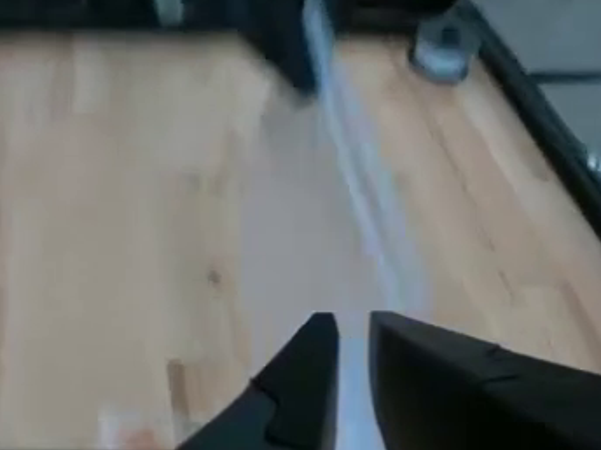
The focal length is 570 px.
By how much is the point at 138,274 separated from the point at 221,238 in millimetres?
63

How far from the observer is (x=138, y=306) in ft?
1.161

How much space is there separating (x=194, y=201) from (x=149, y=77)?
0.145m

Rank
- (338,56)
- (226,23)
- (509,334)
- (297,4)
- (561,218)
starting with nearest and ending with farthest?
(297,4) → (226,23) → (509,334) → (561,218) → (338,56)

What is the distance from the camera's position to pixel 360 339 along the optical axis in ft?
1.208

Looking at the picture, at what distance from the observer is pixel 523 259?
440 mm

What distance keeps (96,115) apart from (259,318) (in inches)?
8.61

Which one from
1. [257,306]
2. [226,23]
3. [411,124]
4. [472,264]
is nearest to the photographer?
[226,23]

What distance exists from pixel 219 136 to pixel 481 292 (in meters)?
0.237

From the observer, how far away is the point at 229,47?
0.539m

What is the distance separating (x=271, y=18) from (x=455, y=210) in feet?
1.001

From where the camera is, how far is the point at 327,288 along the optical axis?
1.276ft

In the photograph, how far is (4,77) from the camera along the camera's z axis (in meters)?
0.458

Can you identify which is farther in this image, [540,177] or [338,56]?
[338,56]

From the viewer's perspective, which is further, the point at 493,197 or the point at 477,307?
the point at 493,197

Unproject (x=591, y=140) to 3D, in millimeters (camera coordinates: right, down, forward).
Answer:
(929, -270, 1808)

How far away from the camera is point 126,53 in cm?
50.6

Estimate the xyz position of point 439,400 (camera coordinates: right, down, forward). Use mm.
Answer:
(18, 22, 72)

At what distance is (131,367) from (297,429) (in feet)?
0.957

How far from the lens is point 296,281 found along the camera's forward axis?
387 mm

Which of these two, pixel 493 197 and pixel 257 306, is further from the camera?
pixel 493 197

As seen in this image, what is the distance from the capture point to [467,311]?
1.308ft

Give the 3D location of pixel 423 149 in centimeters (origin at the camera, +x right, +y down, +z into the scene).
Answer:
(10.8, -6.7, 49.9)
